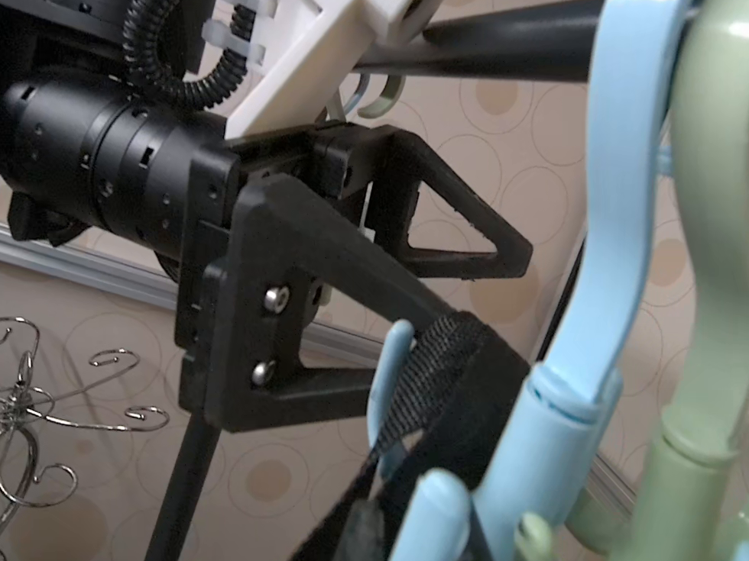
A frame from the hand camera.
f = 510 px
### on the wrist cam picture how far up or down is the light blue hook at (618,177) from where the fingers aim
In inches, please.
2.5 up

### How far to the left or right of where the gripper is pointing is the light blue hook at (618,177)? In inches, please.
1.1 right

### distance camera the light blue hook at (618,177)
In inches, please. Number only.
2.8

